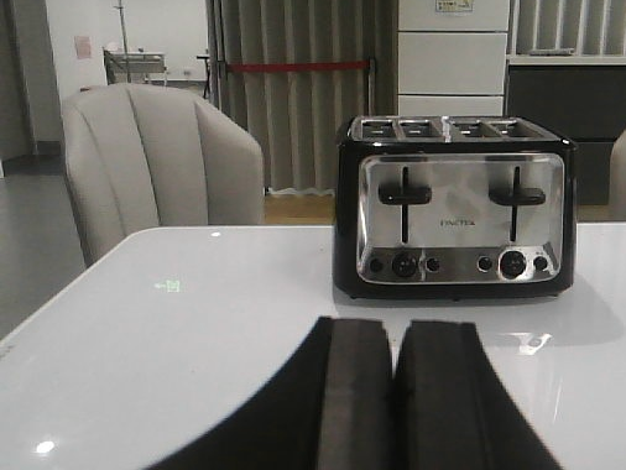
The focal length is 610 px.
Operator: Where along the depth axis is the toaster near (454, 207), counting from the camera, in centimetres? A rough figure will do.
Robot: 63 centimetres.
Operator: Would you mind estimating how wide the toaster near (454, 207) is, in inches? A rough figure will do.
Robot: 10 inches.
